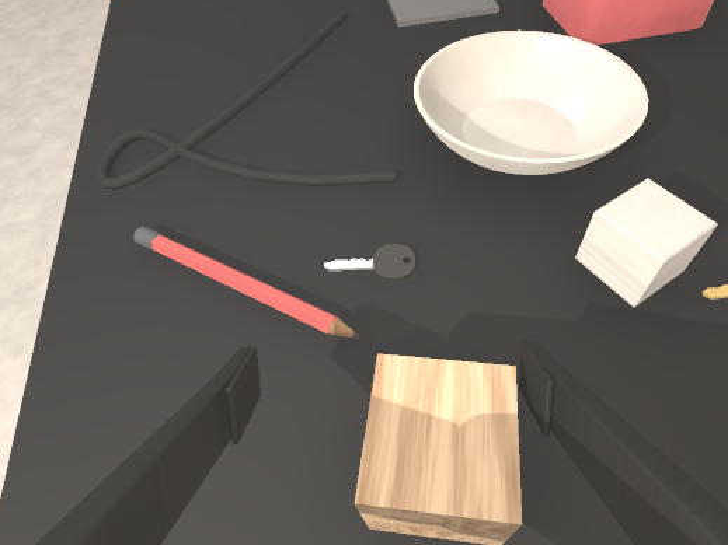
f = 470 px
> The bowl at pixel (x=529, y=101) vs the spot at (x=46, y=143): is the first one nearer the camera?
yes
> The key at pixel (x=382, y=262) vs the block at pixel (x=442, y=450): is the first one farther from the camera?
yes
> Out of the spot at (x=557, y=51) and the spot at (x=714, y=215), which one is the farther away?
spot at (x=557, y=51)
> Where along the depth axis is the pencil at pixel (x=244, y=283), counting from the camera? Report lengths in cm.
22.9
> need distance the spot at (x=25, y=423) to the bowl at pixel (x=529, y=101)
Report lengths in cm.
31.7
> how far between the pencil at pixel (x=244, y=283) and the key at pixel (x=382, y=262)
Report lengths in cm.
6.7
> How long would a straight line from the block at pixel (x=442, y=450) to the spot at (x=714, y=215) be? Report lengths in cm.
20.4
